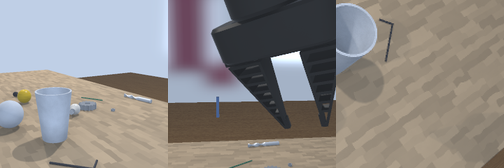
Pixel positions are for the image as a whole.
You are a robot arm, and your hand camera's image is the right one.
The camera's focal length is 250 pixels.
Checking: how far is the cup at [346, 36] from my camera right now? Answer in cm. About 33.8 cm from the camera.
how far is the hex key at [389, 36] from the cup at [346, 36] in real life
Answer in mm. Somewhere around 95 mm.
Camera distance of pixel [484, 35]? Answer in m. Depth: 0.530 m.
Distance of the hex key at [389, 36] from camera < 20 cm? no
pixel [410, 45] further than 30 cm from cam yes
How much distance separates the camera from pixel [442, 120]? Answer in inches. I'd estimate 16.9 in.
